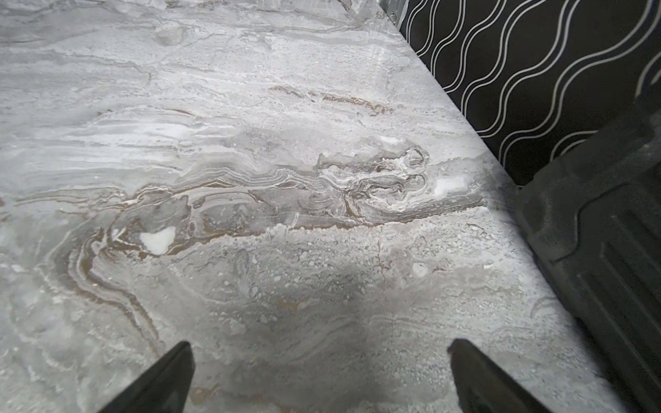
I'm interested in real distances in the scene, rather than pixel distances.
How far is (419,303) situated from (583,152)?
0.12 metres

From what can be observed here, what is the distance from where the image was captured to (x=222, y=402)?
0.14 m

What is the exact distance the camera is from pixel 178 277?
0.16 metres

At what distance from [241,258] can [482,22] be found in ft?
1.10

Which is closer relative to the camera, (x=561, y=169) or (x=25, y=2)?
(x=561, y=169)

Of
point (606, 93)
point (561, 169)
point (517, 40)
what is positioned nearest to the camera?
point (561, 169)

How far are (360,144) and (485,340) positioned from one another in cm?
16.9

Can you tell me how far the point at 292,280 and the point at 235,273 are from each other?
37 mm

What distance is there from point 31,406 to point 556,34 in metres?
0.42

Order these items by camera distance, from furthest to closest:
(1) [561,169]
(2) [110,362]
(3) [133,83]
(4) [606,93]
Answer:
(3) [133,83], (4) [606,93], (1) [561,169], (2) [110,362]

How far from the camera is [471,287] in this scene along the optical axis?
187mm

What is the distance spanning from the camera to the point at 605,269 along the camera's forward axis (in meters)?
0.15

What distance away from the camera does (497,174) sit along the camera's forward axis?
0.791 ft

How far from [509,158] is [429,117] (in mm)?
106

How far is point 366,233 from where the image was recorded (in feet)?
0.65

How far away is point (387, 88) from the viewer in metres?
0.29

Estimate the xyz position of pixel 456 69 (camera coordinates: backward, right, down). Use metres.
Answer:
(-0.329, 0.157, -0.160)

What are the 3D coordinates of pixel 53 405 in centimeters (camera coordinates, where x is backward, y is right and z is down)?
(-12.4, -13.5, 9.1)

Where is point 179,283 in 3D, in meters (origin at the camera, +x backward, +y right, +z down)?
(-0.160, -0.094, 0.045)

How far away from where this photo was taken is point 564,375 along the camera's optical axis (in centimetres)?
16.4

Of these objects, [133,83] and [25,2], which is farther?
[25,2]

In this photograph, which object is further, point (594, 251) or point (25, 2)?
point (25, 2)

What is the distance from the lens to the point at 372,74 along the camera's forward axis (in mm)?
300
